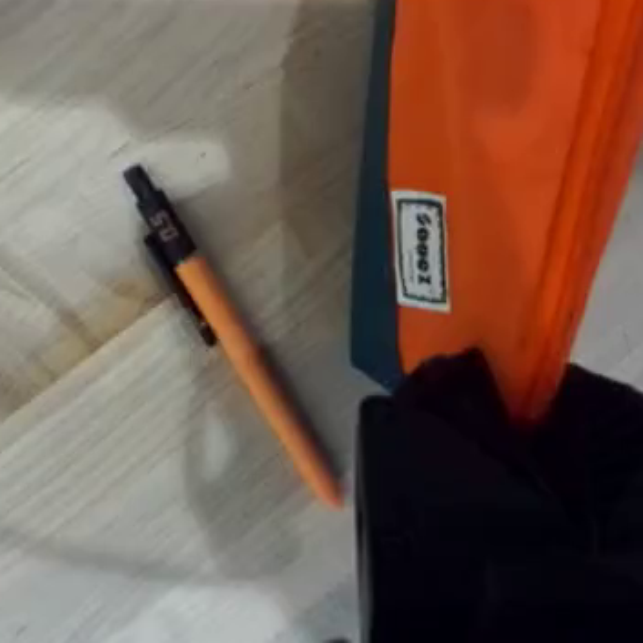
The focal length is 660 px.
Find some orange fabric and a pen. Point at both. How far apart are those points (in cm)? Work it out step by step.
Orange fabric: pixel (523, 61), depth ≈ 16.4 cm
Pen: pixel (172, 244), depth ≈ 21.6 cm
Difference across the image ≈ 10.8 cm
Depth difference = 21.6 - 16.4 = 5.2 cm
Total distance = sqrt(difference across the image^2 + depth difference^2) = sqrt(10.8^2 + 5.2^2) = 12.0 cm
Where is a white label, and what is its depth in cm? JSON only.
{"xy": [427, 288], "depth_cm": 21.3}
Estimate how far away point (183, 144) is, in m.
0.219
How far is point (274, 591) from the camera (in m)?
0.268
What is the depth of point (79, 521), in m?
0.240
